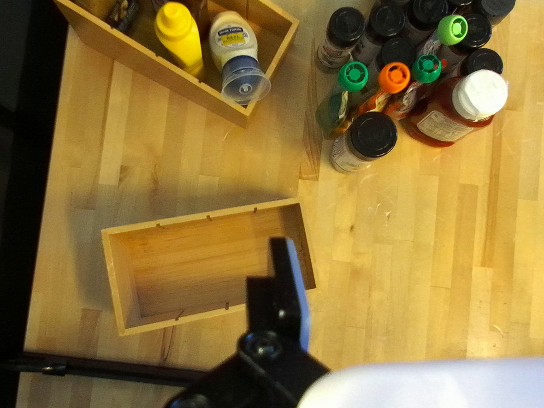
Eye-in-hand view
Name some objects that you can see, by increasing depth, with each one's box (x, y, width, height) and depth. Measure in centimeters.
1. orange-capped sauce bottle: [329, 62, 81, 76]; 53.6 cm
2. yellow mustard bottle: [154, 2, 51, 78]; 54.8 cm
3. ketchup bottle with white cap: [408, 70, 100, 77]; 55.6 cm
4. black-capped spice jar: [331, 112, 66, 61]; 56.2 cm
5. black-capped spice jar: [438, 13, 54, 61]; 58.8 cm
6. black-capped spice jar: [458, 48, 45, 28]; 59.0 cm
7. black-capped spice jar: [349, 36, 68, 69]; 59.0 cm
8. black-capped spice jar: [316, 7, 49, 62]; 59.2 cm
9. black-capped spice jar: [351, 4, 54, 59]; 59.2 cm
10. mayonnaise bottle: [209, 11, 62, 94]; 62.1 cm
11. empty wooden box: [102, 199, 213, 136]; 66.9 cm

